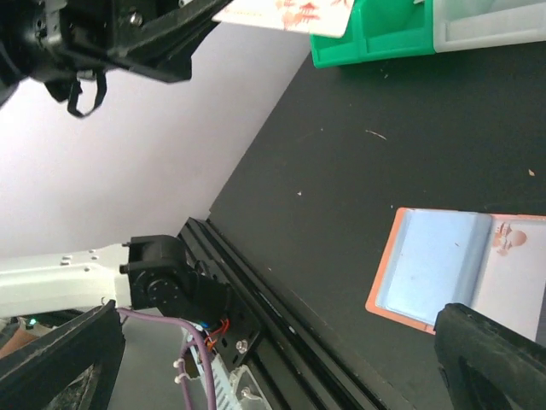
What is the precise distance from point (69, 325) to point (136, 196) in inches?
25.46

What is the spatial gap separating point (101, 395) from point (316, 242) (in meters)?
0.333

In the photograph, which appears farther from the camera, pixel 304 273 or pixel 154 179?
pixel 154 179

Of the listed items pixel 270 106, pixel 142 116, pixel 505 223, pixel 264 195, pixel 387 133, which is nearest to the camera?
pixel 505 223

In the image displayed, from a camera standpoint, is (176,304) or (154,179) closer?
(176,304)

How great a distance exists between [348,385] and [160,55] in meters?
0.298

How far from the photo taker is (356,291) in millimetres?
326

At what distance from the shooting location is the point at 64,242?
0.647m

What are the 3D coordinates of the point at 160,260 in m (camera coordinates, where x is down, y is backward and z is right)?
(0.060, -0.373, -0.122)

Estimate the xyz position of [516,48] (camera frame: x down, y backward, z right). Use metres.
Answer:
(-0.153, -0.321, 0.240)

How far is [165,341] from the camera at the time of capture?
1.804 feet

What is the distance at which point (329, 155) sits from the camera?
1.527 feet

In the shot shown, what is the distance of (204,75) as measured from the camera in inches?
26.33

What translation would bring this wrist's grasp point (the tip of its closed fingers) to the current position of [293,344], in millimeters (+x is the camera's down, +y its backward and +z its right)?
(112, -255, 23)

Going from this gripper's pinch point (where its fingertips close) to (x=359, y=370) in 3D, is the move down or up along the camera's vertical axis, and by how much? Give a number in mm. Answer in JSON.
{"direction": "down", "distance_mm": 108}

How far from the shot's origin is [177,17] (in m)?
0.196

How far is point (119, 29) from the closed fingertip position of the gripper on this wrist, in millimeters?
202

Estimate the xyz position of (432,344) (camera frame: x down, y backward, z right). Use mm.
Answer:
(105, -251, 123)

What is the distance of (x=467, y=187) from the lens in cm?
29.1

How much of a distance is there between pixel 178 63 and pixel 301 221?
0.263m

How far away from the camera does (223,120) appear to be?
715mm

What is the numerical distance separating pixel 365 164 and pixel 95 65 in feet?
0.972

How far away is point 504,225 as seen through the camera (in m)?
0.248

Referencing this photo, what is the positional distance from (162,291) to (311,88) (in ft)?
1.419

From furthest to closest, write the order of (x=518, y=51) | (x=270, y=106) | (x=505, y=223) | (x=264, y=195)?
(x=270, y=106)
(x=264, y=195)
(x=518, y=51)
(x=505, y=223)

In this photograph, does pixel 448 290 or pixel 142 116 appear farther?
pixel 142 116

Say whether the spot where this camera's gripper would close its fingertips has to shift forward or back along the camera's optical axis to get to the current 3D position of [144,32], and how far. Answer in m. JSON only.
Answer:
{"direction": "forward", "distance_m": 0.106}
